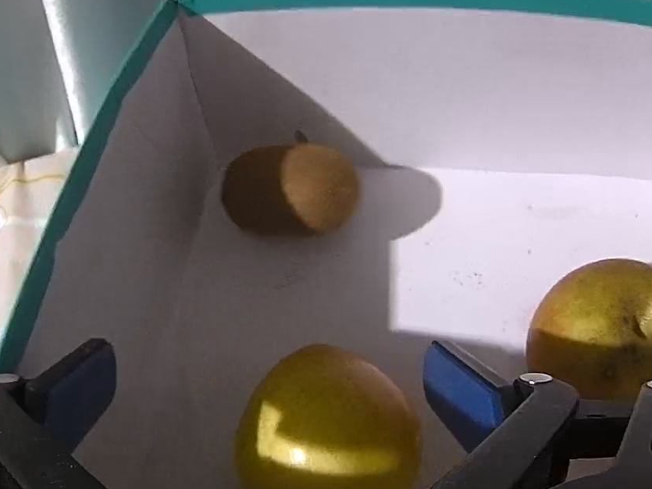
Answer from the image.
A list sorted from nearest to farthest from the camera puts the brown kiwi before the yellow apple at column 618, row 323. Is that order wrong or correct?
wrong
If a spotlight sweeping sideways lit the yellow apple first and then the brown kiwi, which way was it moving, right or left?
left
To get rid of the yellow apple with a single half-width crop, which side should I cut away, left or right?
right
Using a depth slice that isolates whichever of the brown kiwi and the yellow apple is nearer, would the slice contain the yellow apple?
yes
